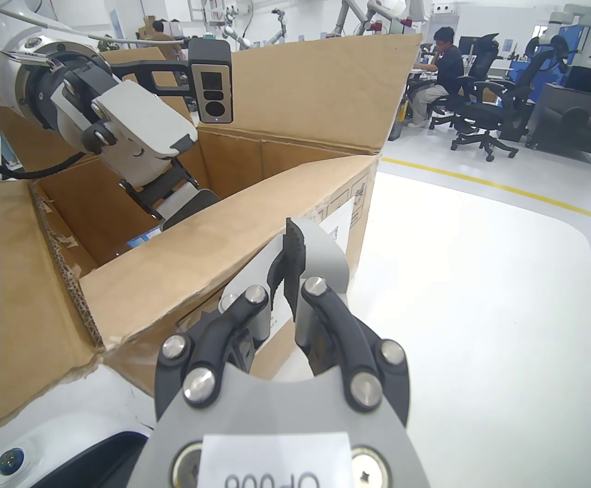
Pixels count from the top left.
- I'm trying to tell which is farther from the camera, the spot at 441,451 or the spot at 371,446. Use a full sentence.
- Of the pair the spot at 441,451 and the spot at 371,446, the one farther out is the spot at 441,451.
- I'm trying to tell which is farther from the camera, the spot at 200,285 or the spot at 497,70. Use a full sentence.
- Of the pair the spot at 200,285 and the spot at 497,70, the one farther out is the spot at 497,70.
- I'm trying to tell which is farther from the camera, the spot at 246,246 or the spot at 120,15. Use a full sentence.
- Of the pair the spot at 246,246 and the spot at 120,15, the one farther out is the spot at 120,15.
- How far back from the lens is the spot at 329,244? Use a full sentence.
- Seen from the camera, the spot at 329,244 lies at a depth of 10.2 cm.
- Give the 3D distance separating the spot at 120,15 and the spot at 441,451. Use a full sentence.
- Measured in 3D, the distance from the spot at 120,15 to the spot at 441,451 is 681.6 cm.
